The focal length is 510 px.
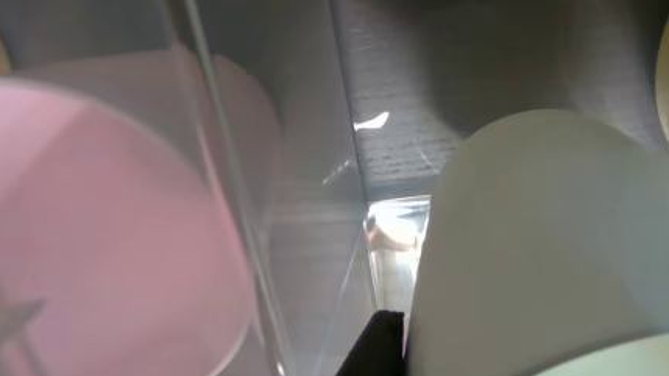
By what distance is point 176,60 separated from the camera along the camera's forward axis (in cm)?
16.8

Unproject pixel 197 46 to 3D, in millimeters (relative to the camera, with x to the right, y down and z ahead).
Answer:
(-43, -46, 165)

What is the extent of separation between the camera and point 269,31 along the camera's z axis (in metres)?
0.161

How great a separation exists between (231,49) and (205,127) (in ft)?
0.094

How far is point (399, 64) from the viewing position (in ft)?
0.527

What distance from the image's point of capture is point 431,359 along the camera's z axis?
68mm

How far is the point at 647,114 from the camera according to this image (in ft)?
0.519

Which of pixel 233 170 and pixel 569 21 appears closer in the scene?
pixel 569 21

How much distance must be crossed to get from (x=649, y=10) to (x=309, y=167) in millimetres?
122

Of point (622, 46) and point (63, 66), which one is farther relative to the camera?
point (63, 66)

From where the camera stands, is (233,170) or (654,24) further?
(233,170)

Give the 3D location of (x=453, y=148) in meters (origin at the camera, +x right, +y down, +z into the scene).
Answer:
(0.041, -0.014, 0.171)

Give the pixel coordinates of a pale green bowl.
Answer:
[584, 267]

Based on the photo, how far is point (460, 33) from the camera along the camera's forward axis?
15.4 cm

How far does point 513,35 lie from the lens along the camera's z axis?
15.2 cm

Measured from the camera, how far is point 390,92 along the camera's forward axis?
0.165 meters

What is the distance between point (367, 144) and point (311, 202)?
30mm

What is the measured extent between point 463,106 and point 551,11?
4.0cm
